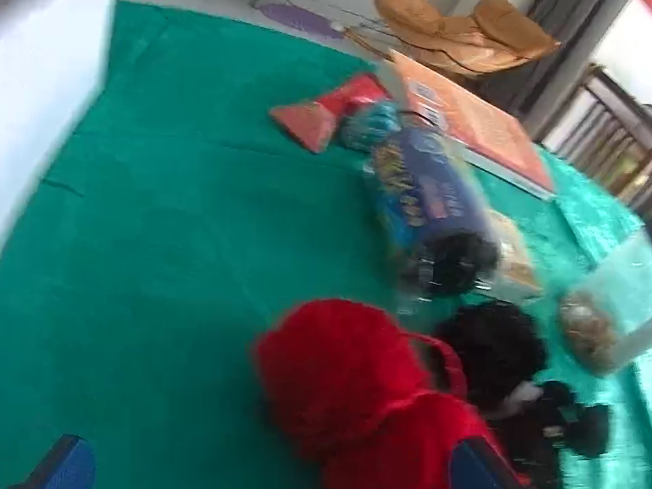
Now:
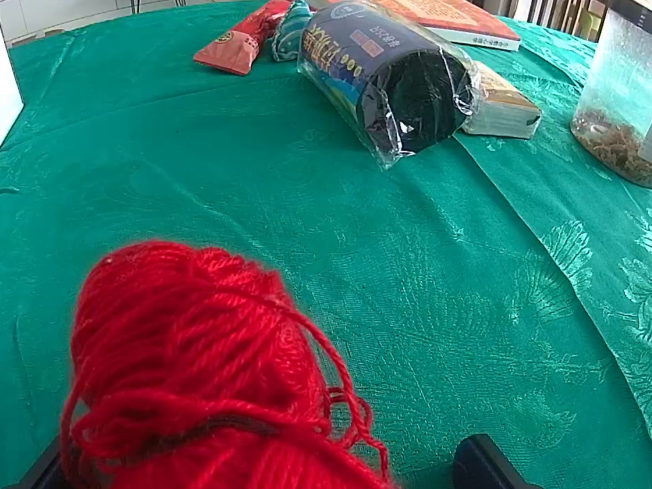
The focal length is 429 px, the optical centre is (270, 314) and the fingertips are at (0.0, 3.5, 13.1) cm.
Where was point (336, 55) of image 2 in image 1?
[402, 189]
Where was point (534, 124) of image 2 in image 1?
[532, 299]
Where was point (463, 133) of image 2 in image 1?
[473, 293]
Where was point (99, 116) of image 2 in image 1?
[173, 140]
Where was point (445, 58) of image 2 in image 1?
[490, 241]
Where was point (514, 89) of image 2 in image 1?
[529, 258]
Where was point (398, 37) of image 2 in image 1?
[462, 205]
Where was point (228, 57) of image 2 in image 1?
[306, 128]
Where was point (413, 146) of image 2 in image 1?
[430, 295]
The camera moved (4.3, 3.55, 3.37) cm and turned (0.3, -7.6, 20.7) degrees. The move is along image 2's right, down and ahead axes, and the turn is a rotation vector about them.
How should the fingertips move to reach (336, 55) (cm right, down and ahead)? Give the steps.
In image 1: (402, 189)
Lens distortion: too large to triangulate
Depth: about 19.5 cm
Right of the camera: about 3.5 cm
Down from the camera: about -13.7 cm
Offset = (right, down, depth) - fingertips = (3.5, -13.7, 19.5) - (0.0, 3.5, 13.1) = (3.5, -17.2, 6.4) cm
Between the fingers? no
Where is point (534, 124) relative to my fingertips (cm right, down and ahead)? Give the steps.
In image 1: (532, 299)
Lens distortion: too large to triangulate
Depth: about 20.9 cm
Right of the camera: about 16.3 cm
Down from the camera: about -11.7 cm
Offset = (right, down, depth) - fingertips = (16.3, -11.7, 20.9) - (0.0, 3.5, 13.1) = (16.3, -15.2, 7.8) cm
Between the fingers? no
